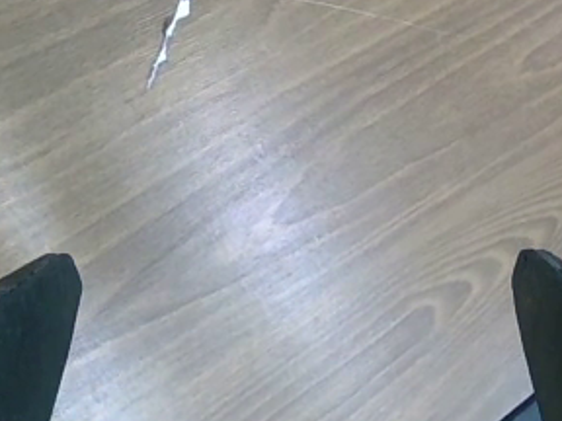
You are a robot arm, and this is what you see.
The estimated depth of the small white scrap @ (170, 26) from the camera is 29.3 centimeters.
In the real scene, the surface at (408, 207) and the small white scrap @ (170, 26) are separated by 13.1 centimeters, point to point.
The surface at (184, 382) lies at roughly 29.8 centimeters from the camera.
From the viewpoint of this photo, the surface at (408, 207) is 34.0 centimeters away.
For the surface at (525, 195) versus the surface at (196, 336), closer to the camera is the surface at (196, 336).
